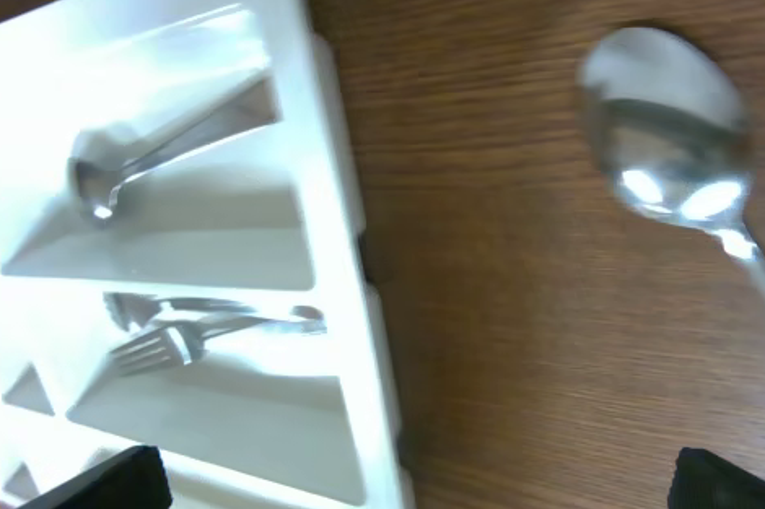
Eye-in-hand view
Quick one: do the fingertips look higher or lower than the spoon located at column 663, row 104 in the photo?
lower

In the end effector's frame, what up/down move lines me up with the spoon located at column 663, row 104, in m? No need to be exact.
up: 0.05

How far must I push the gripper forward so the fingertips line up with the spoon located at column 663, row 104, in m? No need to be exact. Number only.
0.09

